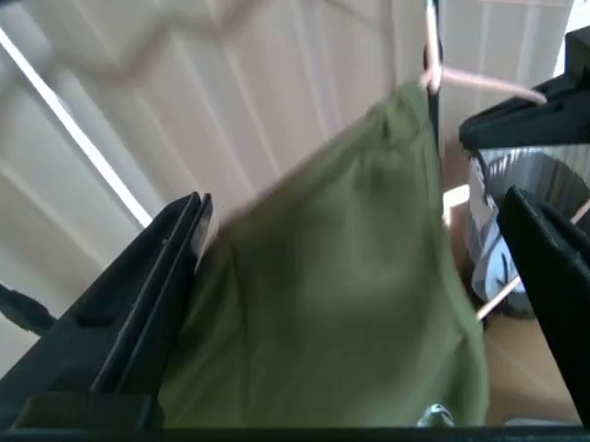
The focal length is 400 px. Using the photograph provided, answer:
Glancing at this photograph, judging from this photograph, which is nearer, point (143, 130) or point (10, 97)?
point (10, 97)

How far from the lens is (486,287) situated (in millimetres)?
827

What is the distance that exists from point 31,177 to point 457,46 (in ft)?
3.02

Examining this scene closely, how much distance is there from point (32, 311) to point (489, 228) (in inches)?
30.83

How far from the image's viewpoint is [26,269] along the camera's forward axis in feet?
2.12

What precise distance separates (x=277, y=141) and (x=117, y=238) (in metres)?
0.34

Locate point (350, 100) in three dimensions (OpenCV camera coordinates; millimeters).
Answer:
(117, -254, 841)

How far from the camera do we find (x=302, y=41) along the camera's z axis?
0.69 m

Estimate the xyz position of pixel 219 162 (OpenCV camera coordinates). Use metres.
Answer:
(-0.138, -0.108, 0.759)

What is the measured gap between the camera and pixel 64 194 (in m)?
0.63

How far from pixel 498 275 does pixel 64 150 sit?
2.529 ft

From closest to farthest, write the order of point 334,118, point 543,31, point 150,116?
point 150,116
point 334,118
point 543,31

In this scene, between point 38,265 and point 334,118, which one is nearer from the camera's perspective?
point 38,265

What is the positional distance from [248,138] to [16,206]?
1.230 feet

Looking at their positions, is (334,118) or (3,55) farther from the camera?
(334,118)

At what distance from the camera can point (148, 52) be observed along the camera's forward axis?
58.3cm

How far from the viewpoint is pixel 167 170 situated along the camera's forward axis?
718 mm

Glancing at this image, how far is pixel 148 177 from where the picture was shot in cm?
68.5

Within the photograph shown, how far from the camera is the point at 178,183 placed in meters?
0.75

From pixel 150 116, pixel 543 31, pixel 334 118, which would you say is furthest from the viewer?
pixel 543 31

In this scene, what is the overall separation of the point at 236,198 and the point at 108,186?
0.25 m

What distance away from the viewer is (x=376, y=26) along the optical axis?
2.532 feet

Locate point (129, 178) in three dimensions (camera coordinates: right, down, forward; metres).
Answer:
(-0.258, -0.067, 0.654)
